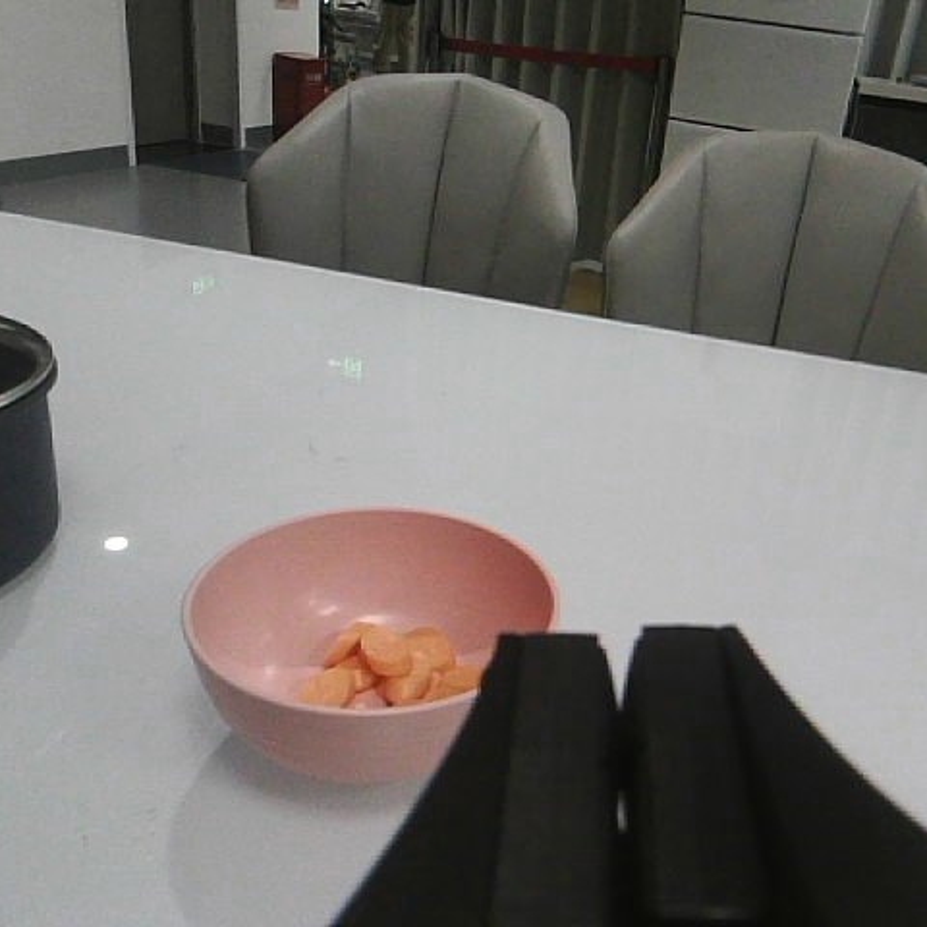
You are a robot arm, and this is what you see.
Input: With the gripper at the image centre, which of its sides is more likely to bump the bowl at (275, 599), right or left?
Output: left
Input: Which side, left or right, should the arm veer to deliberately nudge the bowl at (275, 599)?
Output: left
